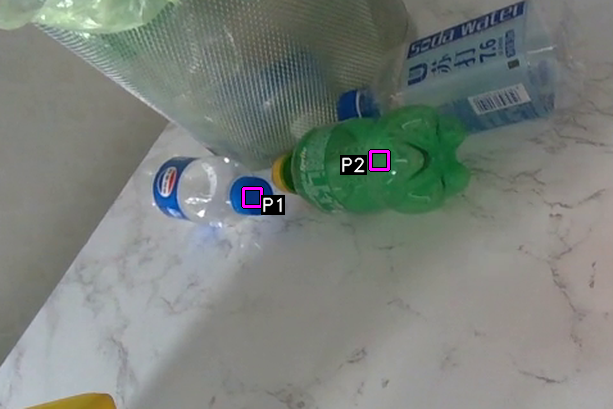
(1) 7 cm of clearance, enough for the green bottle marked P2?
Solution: yes
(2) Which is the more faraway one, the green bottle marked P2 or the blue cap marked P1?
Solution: blue cap
